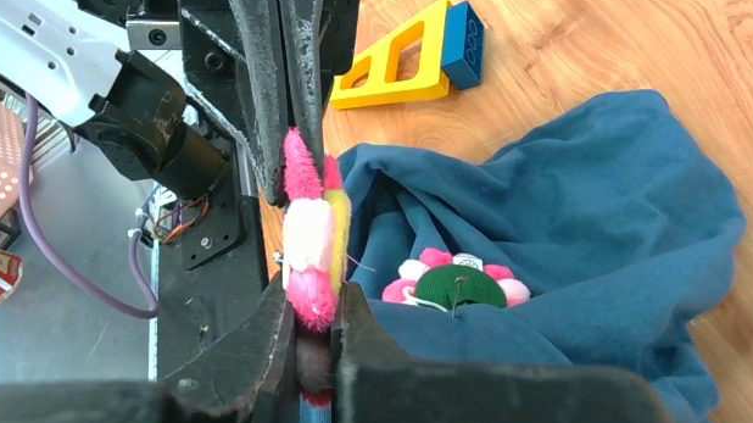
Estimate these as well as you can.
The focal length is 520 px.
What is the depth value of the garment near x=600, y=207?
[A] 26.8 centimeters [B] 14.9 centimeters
[A]
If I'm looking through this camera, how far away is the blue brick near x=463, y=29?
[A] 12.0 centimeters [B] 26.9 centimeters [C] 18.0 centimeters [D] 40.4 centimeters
[D]
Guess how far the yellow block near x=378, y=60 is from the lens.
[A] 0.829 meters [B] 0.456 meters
[B]
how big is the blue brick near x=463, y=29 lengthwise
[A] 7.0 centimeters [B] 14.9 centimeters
[A]
